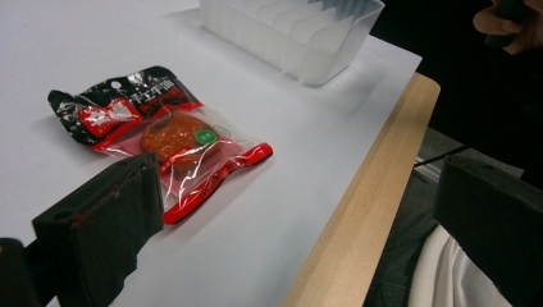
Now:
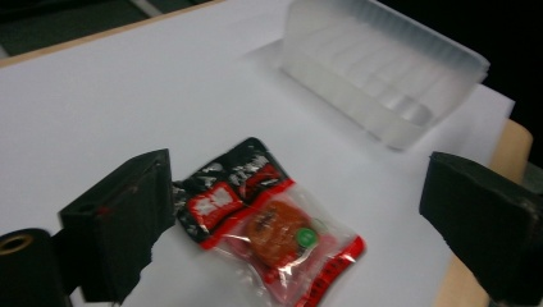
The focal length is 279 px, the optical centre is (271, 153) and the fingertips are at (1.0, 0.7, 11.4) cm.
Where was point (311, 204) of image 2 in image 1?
[217, 117]
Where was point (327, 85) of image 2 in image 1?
[242, 30]
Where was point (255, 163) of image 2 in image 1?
[160, 85]
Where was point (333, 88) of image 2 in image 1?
[247, 32]
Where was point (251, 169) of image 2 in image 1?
[155, 91]
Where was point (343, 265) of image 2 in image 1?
[246, 163]
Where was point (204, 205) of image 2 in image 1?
[98, 117]
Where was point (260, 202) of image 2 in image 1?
[161, 115]
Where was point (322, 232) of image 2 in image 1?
[223, 135]
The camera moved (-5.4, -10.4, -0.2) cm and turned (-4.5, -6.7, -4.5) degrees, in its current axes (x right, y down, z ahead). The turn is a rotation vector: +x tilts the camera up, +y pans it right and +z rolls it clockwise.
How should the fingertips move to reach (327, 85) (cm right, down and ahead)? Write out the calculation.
In image 1: (242, 30)
Lens distortion: small
Without the rotation = (242, 30) rotated by (4.5, 6.7, 4.5) degrees = (285, 3)
Parallax in y = 3 - 85 = -82 px
Pixels from centre = 3 - 153 = -150 px
Depth = (focal length * move down - pixels from centre * move ahead) / parallax = (279 * (-10.4) - (-150) * (-0.2)) / (-82) = (-2901.6 - 30) / (-82) = -2931.6 / (-82) = 35.8 cm
Right of the camera = (x - centre x) * depth / focal length = (327 - 271) * 35.8 / 279 = 7.2 cm
Down from the camera = (y - centre y) * depth / focal length = (85 - 153) * 35.8 / 279 = -8.7 cm
Offset = (right, down, depth) - fingertips = (7.2, -8.7, 35.8) - (1.0, 0.7, 11.4) = (6.2, -9.4, 24.4) cm
Between the fingers? no
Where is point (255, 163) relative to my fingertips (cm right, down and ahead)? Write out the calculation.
In image 1: (160, 85)
Lens distortion: small
Without the rotation = (160, 85) rotated by (4.5, 6.7, 4.5) degrees = (201, 57)
Parallax in y = 57 - 163 = -106 px
Pixels from centre = 57 - 153 = -96 px
Depth = (focal length * move down - pixels from centre * move ahead) / parallax = (279 * (-10.4) - (-96) * (-0.2)) / (-106) = (-2901.6 - 19.2) / (-106) = -2920.8 / (-106) = 27.6 cm
Right of the camera = (x - centre x) * depth / focal length = (255 - 271) * 27.6 / 279 = -1.6 cm
Down from the camera = (y - centre y) * depth / focal length = (163 - 153) * 27.6 / 279 = 1.0 cm
Offset = (right, down, depth) - fingertips = (-1.6, 1.0, 27.6) - (1.0, 0.7, 11.4) = (-2.6, 0.3, 16.2) cm
Between the fingers? no
